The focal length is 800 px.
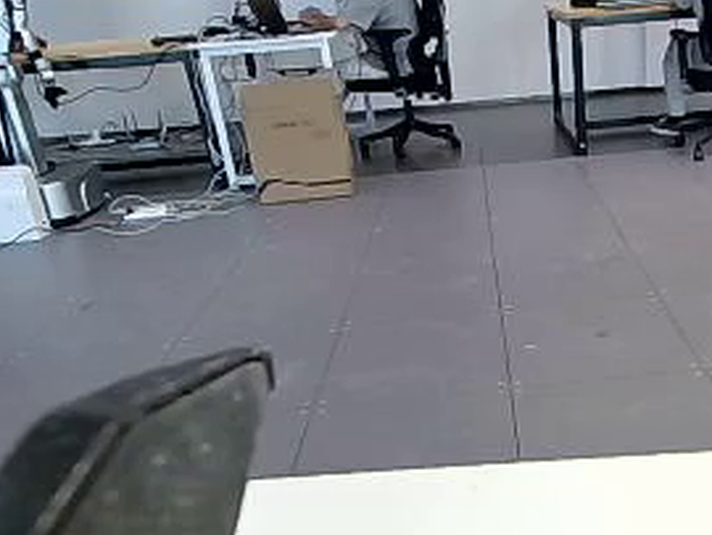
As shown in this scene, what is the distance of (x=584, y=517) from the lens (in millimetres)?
358

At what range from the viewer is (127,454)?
2.95 inches

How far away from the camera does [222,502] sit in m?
0.09

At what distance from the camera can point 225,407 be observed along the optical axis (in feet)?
0.30

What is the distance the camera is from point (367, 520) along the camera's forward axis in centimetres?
38.9

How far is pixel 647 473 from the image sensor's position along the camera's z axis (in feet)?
1.23
